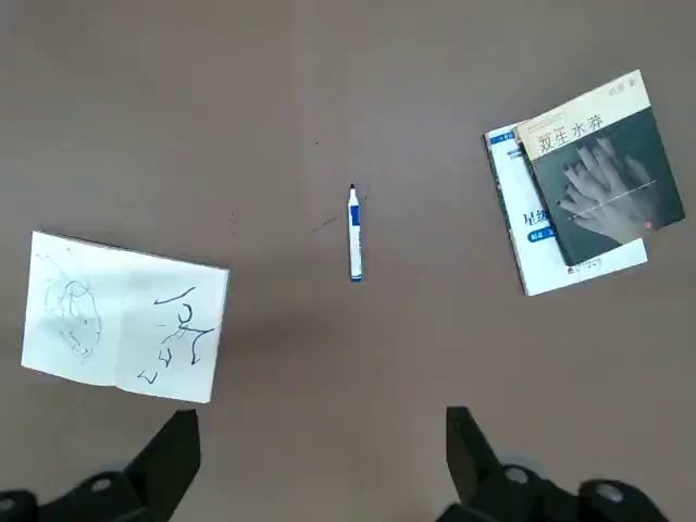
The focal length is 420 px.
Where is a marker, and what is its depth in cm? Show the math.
Location: (355, 234)
Opposite edges: (353, 184), (356, 281)
Size in pixels = sqrt((356 - 353)^2 + (281 - 184)^2) = 97 px
Actual size: about 13.7 cm
Depth = focal length * actual size / size in pixels = 420 * 13.7 / 97 = 59.3 cm
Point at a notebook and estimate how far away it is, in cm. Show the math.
Location: (124, 315)
Opposite edges: (26, 300), (218, 337)
Size in pixels = sqrt((218 - 26)^2 + (337 - 300)^2) = 196 px
Actual size: about 29.5 cm
Depth = focal length * actual size / size in pixels = 420 * 29.5 / 196 = 63.2 cm
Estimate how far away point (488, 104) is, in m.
0.573
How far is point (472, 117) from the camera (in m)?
0.576
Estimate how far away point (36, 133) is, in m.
0.592
